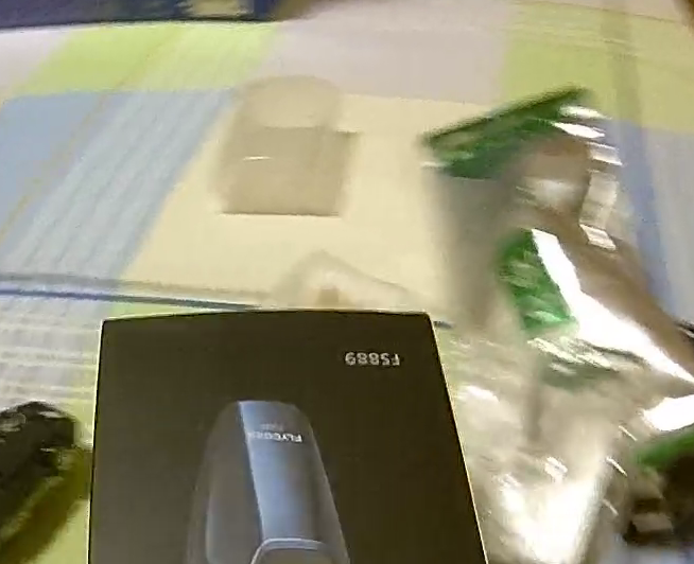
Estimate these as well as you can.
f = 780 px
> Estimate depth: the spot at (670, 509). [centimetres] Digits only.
22
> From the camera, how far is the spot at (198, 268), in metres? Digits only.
0.33
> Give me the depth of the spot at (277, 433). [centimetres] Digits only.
13
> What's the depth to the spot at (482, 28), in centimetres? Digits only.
50
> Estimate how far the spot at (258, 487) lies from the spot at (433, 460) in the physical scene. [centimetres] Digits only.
3
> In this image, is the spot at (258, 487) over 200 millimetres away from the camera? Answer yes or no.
No
